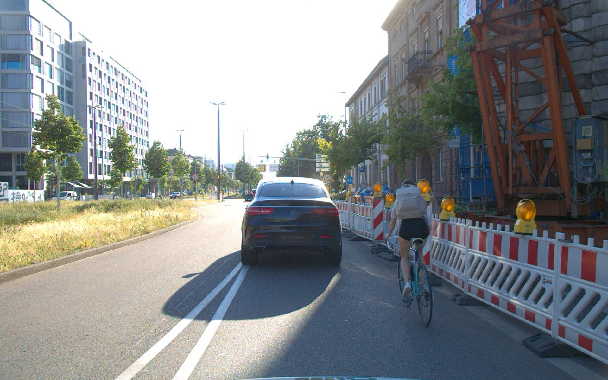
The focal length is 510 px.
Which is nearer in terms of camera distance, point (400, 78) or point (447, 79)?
point (447, 79)

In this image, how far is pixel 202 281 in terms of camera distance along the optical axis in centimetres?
840

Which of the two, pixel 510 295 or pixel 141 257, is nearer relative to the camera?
pixel 510 295

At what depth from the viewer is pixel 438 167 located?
31472 millimetres

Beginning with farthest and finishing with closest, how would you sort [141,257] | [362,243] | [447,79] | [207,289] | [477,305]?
1. [447,79]
2. [362,243]
3. [141,257]
4. [207,289]
5. [477,305]

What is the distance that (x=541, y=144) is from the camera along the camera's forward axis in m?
10.7

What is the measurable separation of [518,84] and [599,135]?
1.54 metres

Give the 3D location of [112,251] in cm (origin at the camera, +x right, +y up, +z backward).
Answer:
(-470, -148, -1220)

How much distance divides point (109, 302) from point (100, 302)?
109 mm

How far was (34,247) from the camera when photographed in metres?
11.2

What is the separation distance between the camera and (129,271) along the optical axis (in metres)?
9.36

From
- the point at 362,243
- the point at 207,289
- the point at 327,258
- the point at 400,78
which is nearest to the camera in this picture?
the point at 207,289

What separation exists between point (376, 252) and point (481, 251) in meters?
5.77

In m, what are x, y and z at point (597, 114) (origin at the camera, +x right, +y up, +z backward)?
(5.58, 1.34, -9.89)

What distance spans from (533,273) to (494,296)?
92cm

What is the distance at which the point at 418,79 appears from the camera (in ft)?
113

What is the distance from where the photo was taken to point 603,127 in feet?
28.0

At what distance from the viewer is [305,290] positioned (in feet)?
25.2

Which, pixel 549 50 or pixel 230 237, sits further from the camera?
pixel 230 237

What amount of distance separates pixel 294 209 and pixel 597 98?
20.4 ft

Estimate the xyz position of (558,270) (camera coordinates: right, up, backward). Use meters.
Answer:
(2.47, -0.78, -5.06)

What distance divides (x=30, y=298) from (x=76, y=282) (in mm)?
1233

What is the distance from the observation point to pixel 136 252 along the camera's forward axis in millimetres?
12081
